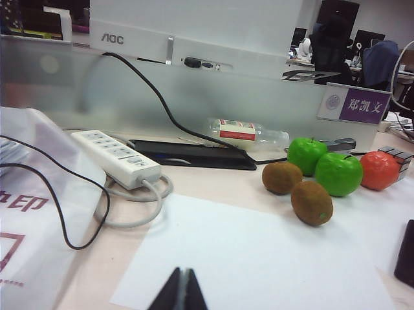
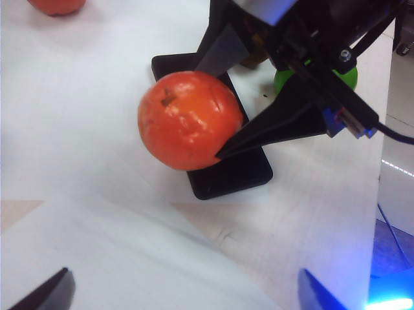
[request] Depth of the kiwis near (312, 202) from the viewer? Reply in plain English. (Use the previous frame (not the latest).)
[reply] I'd estimate 42.6 centimetres.
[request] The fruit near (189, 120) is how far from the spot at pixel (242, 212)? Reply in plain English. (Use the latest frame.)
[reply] Looks like 11.6 centimetres.
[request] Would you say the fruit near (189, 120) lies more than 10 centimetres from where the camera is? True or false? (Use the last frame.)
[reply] true
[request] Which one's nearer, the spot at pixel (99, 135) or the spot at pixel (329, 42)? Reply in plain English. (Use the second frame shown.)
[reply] Looks like the spot at pixel (329, 42).
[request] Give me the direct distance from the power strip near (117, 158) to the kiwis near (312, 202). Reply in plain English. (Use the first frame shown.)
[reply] The distance is about 30.2 centimetres.
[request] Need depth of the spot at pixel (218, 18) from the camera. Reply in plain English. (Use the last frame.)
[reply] Around 22.2 centimetres.
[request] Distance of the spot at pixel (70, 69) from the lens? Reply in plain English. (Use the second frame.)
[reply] Approximately 29.8 centimetres.
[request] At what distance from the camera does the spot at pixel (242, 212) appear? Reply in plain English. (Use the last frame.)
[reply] That's 27.0 centimetres.
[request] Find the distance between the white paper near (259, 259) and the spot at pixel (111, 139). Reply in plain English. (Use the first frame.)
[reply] Just about 33.6 centimetres.
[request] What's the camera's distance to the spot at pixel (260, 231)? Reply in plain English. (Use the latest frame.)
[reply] Looks like 26.6 centimetres.
